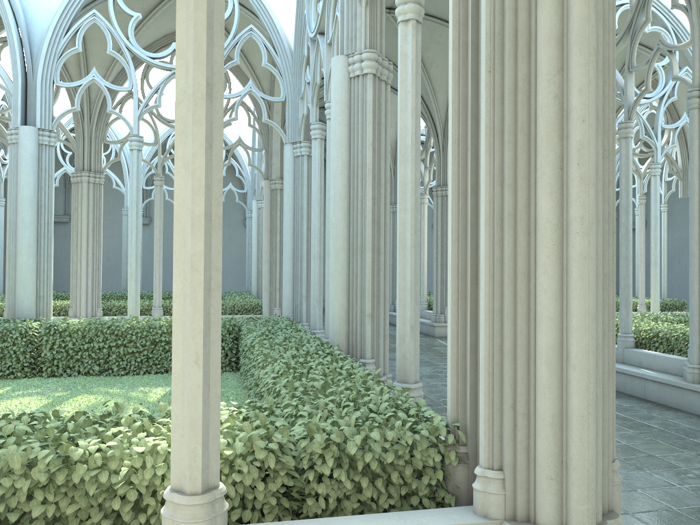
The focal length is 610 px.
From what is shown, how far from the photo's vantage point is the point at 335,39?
7.90 meters

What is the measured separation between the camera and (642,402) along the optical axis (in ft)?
26.6

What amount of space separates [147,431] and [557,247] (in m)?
2.29

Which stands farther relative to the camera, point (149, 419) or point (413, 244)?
point (413, 244)

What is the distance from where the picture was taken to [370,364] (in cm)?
635

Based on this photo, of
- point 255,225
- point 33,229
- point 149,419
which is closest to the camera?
point 149,419

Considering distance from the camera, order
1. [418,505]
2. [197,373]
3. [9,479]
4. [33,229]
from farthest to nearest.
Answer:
[33,229] > [418,505] > [9,479] > [197,373]

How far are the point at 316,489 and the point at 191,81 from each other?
6.53 ft

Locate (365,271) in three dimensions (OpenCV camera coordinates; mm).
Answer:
(162, 97, 6395)

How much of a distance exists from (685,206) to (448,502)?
84.0ft

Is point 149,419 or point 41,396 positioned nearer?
point 149,419

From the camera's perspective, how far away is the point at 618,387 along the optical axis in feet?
29.2

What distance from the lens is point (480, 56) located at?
321 centimetres

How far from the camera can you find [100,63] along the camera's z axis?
46.5 feet

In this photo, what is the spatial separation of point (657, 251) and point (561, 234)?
453 inches

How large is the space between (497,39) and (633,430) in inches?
212

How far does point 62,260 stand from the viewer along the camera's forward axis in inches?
1034

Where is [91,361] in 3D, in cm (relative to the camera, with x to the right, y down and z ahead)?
(-402, 155, 942)

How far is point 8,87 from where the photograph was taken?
10055 mm

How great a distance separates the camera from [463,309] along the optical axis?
10.6 ft

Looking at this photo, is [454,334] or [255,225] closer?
[454,334]

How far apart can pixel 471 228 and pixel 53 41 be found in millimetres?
9602

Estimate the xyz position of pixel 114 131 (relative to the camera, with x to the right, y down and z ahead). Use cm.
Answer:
(-892, -496, 2297)
